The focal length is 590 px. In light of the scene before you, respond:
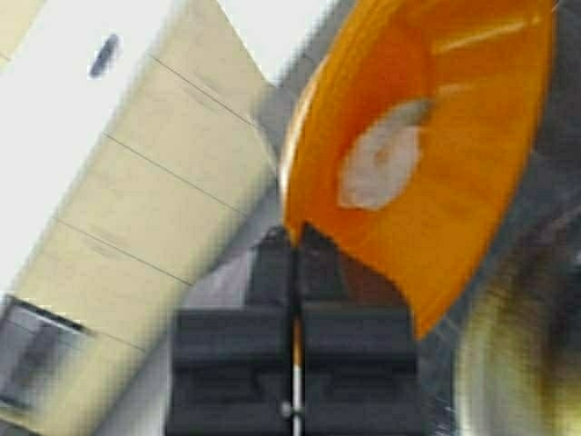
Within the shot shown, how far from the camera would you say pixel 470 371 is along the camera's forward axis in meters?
0.350

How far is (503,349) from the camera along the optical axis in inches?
13.58

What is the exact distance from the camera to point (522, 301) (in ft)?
1.149

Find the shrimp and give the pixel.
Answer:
[383,166]
